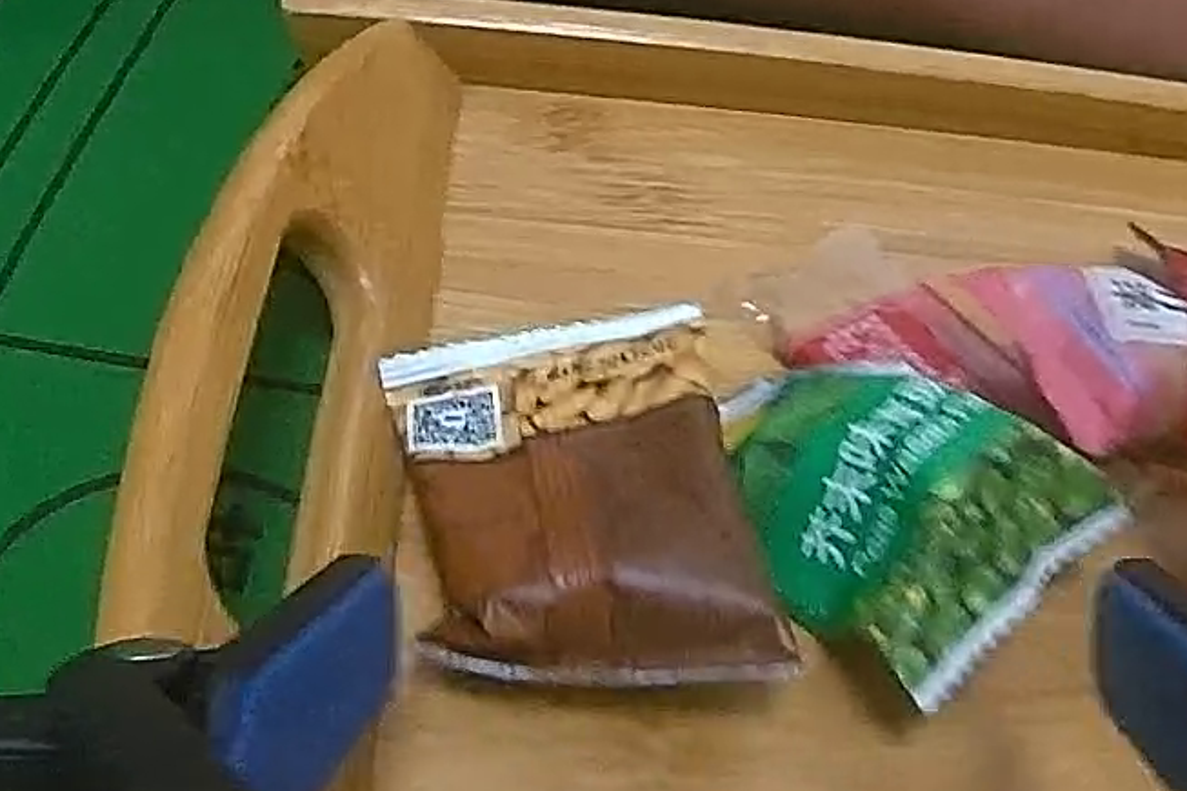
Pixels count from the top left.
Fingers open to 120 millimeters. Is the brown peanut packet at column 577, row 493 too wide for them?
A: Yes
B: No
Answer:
B: No
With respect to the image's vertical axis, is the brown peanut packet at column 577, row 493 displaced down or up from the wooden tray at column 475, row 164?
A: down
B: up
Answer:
A: down
